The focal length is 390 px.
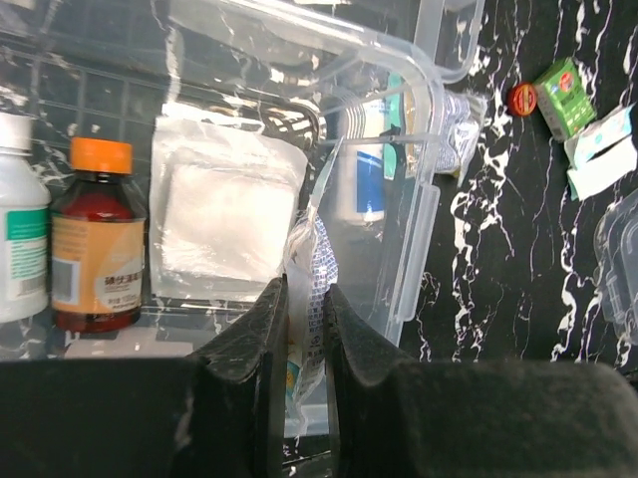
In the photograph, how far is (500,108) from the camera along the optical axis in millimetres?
320

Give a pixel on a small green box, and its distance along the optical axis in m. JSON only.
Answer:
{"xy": [563, 85], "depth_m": 0.313}

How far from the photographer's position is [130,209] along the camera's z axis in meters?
0.206

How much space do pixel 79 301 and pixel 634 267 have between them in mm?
524

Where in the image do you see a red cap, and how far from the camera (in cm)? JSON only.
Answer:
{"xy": [521, 98], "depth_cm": 31.6}

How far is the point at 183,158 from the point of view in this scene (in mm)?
232

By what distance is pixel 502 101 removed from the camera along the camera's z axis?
12.58 inches

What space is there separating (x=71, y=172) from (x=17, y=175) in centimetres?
3.9

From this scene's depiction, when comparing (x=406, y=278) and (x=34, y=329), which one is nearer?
(x=406, y=278)

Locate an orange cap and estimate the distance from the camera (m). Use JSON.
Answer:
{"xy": [101, 156], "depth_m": 0.193}

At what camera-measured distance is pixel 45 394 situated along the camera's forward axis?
1.26 inches

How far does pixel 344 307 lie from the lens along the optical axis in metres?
0.115

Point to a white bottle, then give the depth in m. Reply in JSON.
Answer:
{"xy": [18, 234], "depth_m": 0.182}

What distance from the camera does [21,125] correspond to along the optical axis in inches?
7.20

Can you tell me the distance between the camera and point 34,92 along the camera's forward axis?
208 millimetres

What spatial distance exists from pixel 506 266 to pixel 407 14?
9.04 inches

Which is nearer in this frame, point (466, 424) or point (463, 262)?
point (466, 424)

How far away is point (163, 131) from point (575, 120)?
1.067 feet

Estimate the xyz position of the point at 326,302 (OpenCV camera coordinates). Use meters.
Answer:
(0.005, 0.019, 0.124)

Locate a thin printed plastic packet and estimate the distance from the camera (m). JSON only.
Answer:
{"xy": [317, 261], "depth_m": 0.133}

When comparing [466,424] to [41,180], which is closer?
[466,424]

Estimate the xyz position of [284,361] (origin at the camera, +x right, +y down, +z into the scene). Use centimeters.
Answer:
(-0.7, 3.2, 10.3)
